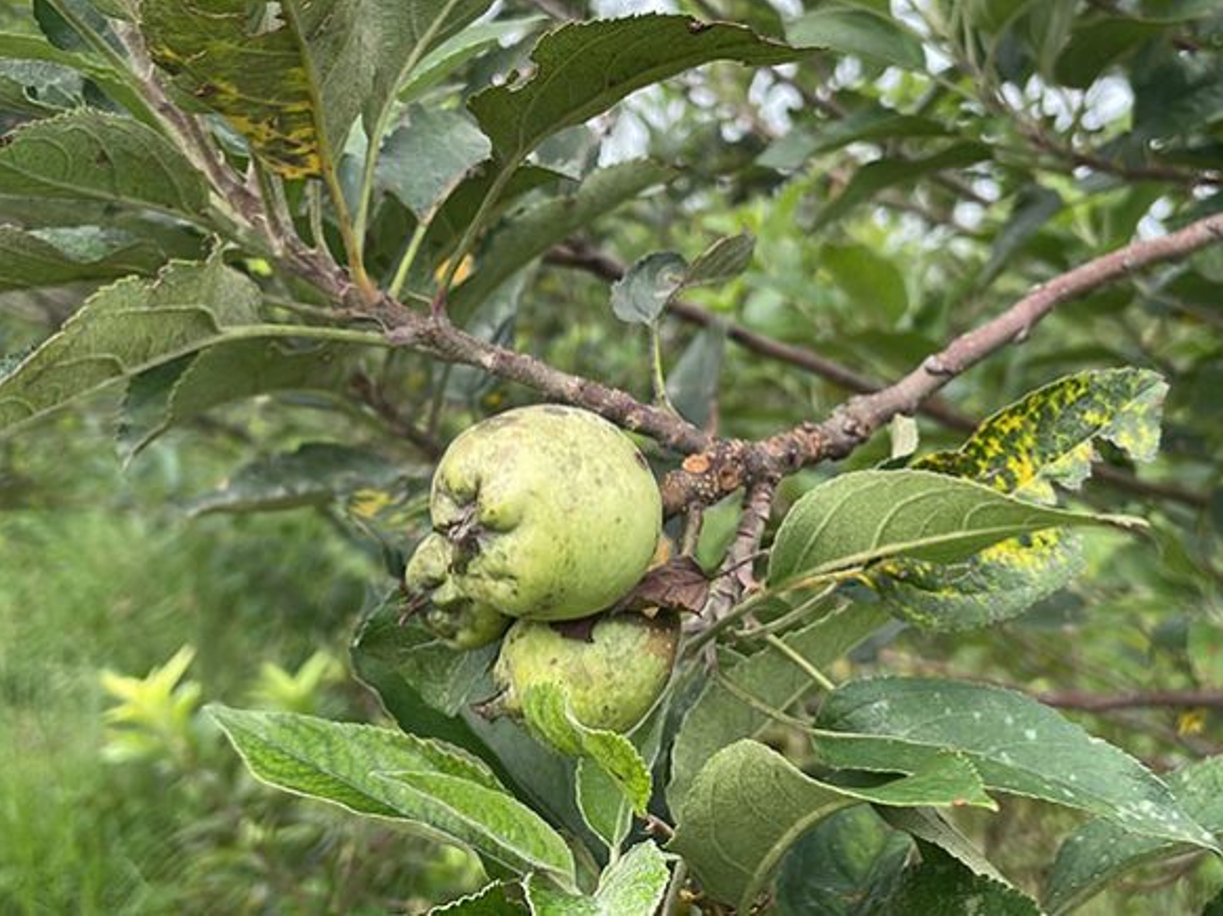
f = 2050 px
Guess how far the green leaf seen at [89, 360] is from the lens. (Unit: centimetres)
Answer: 41.4cm
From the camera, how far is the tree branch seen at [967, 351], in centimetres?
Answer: 50.8cm
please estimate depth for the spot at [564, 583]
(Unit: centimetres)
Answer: 39.1cm
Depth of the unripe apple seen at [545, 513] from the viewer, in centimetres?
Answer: 39.1cm
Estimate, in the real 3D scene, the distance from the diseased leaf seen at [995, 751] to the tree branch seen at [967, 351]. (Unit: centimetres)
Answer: 13.9cm
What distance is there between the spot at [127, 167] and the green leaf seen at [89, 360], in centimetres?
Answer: 5.3cm
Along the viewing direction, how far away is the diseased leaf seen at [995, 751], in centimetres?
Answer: 39.5cm
